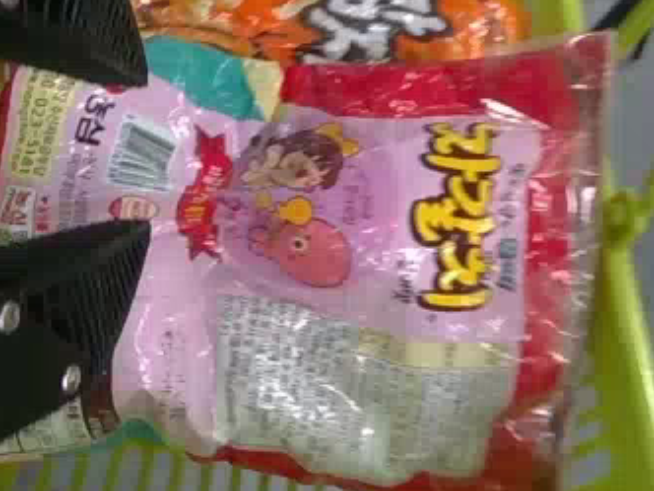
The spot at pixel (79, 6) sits 150 mm from the camera.
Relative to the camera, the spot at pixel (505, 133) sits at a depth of 275 mm.
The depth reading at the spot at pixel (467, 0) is 361 mm.
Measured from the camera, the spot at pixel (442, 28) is 354 mm away.
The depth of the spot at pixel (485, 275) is 260 mm.
